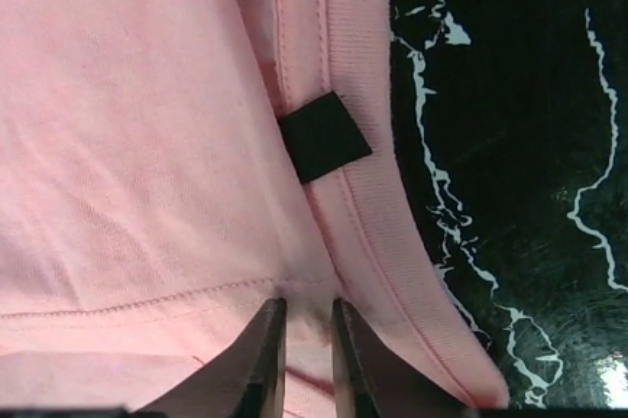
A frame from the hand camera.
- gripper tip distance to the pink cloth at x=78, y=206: 7 cm
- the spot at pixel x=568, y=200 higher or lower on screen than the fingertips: higher
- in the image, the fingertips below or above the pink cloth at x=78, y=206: below
